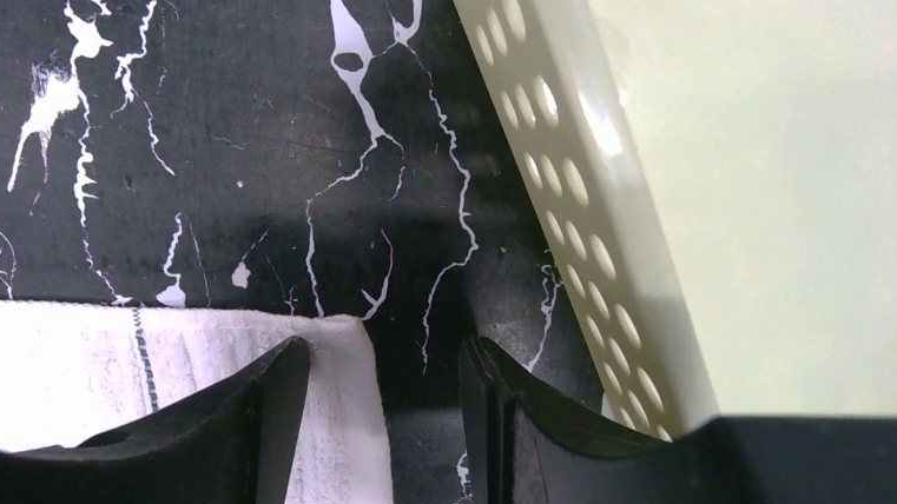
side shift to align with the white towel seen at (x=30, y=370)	11 centimetres to the left
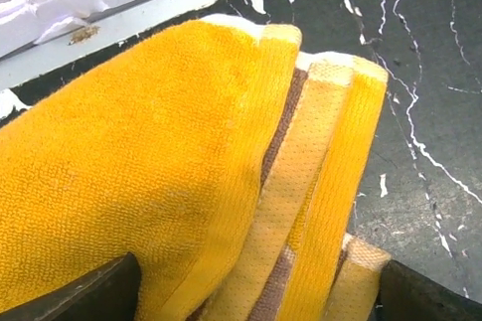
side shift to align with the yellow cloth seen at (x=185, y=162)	2 centimetres to the left
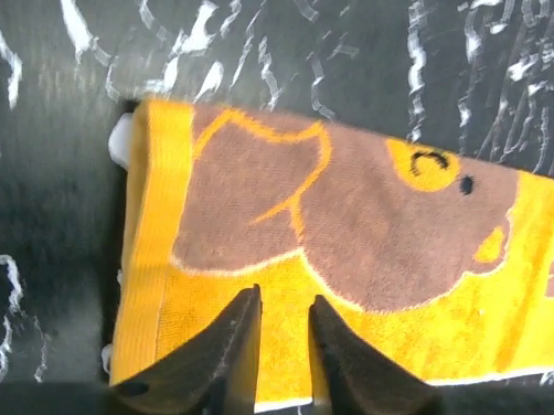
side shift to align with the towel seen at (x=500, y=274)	13 centimetres to the right
